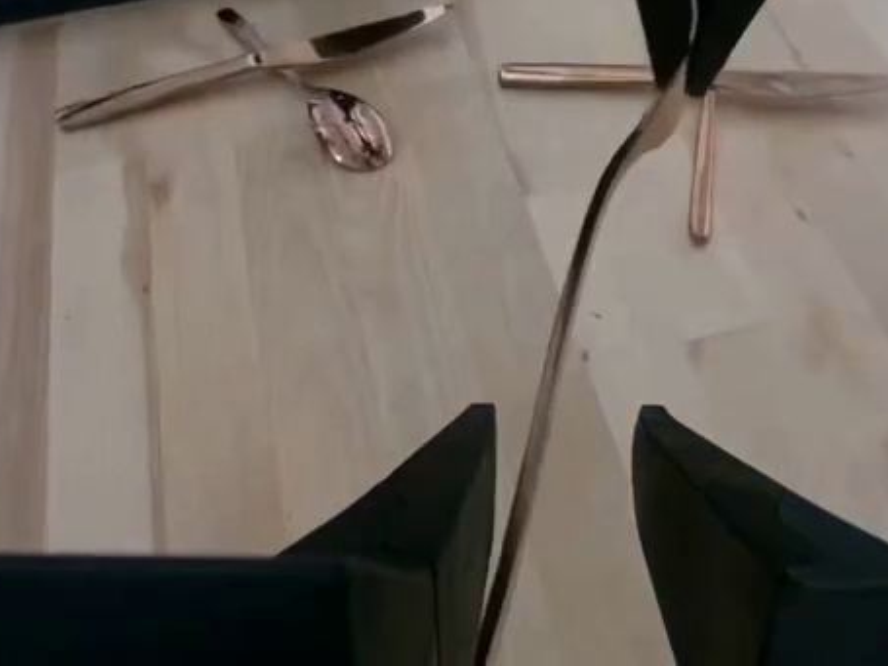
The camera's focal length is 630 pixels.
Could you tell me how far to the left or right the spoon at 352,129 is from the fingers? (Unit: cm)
Left by 9.2 cm
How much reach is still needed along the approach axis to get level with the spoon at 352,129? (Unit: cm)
25.9 cm
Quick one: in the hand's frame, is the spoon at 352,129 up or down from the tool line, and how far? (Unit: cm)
Up by 3.1 cm
